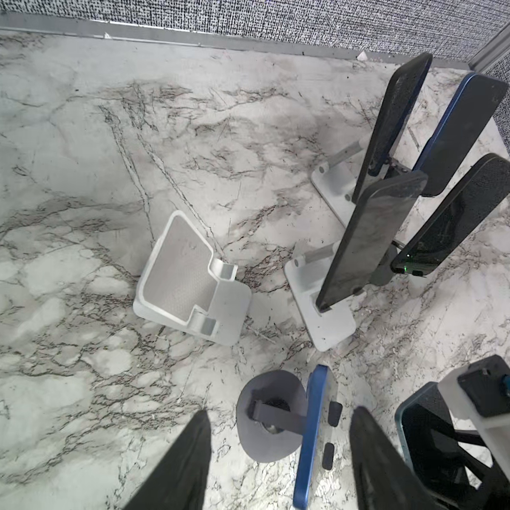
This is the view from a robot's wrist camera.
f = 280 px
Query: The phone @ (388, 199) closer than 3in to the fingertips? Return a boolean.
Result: false
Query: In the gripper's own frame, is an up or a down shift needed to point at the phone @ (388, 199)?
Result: up
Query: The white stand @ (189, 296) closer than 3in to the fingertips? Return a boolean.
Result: false
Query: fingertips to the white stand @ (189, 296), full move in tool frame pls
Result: 2.7in to the left / 1.5in down / 5.2in forward
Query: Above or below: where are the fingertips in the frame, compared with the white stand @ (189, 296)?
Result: below
